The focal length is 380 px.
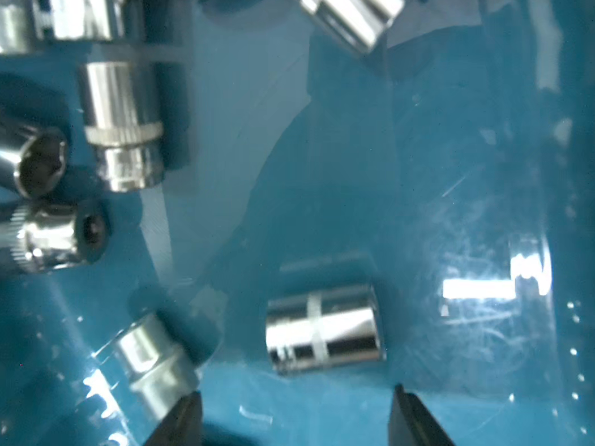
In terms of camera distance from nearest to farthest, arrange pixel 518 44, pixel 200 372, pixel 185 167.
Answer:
pixel 518 44 < pixel 185 167 < pixel 200 372

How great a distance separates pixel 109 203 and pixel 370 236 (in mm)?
69

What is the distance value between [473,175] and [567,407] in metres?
0.06

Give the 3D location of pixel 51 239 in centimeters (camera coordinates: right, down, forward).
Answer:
(-5.8, 0.3, 9.1)

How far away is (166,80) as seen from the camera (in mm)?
88

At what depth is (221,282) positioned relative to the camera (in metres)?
0.10

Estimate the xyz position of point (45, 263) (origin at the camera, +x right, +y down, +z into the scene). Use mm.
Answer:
(-62, 9, 93)

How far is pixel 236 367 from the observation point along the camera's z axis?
0.11 m

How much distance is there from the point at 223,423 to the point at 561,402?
0.10 m

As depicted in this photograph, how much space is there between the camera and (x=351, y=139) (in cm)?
8.7

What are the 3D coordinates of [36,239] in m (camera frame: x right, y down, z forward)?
(-0.062, 0.003, 0.091)

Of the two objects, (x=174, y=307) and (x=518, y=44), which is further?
(x=174, y=307)

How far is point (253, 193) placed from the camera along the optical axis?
0.312 ft

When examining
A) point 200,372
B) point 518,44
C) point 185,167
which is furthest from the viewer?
point 200,372

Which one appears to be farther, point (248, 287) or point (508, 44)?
point (248, 287)

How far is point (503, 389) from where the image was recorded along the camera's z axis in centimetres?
10.4

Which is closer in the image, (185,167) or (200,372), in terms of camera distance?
(185,167)

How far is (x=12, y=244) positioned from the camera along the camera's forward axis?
0.09m

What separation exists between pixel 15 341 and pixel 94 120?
66mm

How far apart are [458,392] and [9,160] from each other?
0.12 meters

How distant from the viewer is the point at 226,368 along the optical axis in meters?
0.12

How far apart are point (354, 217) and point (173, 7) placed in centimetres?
6.1

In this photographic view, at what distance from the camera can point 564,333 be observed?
3.70 inches
